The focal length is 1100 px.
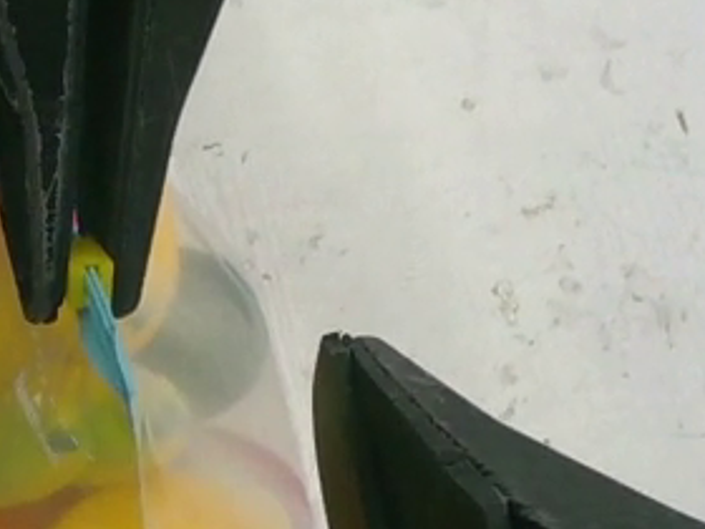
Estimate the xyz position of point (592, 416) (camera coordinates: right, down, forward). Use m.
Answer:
(0.104, 0.067, 0.520)

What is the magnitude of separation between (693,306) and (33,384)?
398mm

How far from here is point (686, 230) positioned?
1.852ft

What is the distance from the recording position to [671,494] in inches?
20.38

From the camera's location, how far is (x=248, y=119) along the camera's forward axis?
52.7cm

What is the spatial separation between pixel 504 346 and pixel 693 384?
0.089m

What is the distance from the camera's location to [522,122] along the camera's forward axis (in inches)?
22.14

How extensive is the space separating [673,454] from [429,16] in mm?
238

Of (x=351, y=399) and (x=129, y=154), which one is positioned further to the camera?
(x=129, y=154)

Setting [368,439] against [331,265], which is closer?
[368,439]

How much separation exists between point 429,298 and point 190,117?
0.462ft

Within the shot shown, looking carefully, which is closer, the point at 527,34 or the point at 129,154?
the point at 129,154

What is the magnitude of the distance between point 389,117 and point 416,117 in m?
0.014

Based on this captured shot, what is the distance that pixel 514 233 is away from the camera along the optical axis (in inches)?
21.32

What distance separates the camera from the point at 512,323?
20.71 inches

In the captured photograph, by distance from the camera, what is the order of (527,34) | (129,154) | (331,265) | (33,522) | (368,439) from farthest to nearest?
(527,34) → (331,265) → (33,522) → (129,154) → (368,439)

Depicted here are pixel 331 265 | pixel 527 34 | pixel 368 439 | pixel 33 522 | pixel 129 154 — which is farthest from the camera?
pixel 527 34

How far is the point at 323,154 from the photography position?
0.531 meters

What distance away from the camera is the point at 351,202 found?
20.71 inches

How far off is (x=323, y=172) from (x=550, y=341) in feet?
0.423

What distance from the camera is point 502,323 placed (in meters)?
0.525

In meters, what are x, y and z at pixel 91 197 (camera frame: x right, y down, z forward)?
(-0.045, -0.012, 0.187)

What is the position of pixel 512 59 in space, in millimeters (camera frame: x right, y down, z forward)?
(78, -104, 574)
